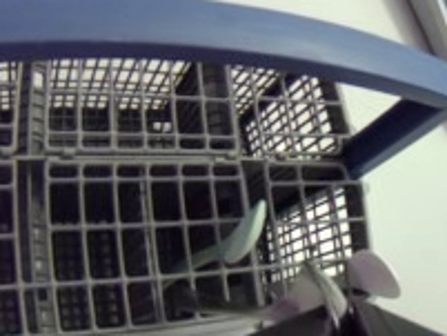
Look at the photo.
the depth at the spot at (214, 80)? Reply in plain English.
Roughly 24.5 cm.
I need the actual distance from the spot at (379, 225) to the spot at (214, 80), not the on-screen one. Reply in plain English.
The distance is about 22.2 cm.
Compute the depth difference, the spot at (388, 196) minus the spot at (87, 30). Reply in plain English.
Around 29.8 cm, I think.
